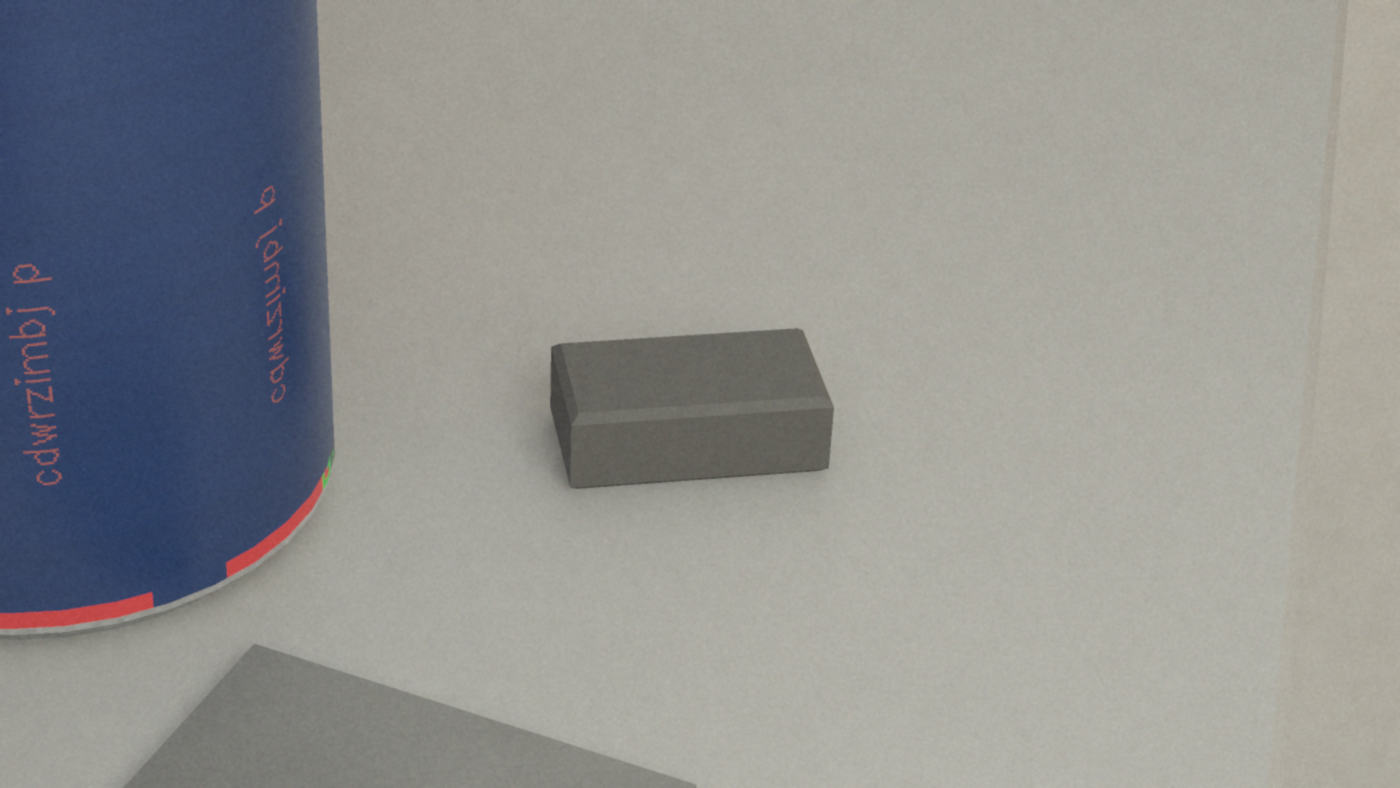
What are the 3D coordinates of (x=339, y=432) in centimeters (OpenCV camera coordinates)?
(-5.0, 0.5, 37.1)

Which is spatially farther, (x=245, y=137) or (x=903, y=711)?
(x=903, y=711)

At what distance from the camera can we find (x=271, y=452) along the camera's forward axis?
33.3cm

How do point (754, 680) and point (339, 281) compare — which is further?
point (339, 281)

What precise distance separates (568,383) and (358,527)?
34 mm

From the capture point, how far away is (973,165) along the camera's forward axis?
0.443m

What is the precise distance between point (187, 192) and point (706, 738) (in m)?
0.089

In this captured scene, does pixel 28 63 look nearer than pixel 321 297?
Yes

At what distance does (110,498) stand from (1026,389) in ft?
0.450

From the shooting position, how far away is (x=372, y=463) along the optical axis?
36.6 cm

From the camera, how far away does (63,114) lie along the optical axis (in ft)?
0.948

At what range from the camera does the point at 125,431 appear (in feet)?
1.031

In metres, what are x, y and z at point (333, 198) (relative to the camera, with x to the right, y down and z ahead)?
(-0.058, -0.031, 0.425)

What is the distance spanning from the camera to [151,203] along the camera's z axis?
30.0 cm

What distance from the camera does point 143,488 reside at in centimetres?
32.0

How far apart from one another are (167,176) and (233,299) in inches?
0.83

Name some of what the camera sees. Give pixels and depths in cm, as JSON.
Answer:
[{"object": "block", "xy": [689, 408], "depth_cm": 35.8}]

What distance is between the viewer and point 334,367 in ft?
1.263
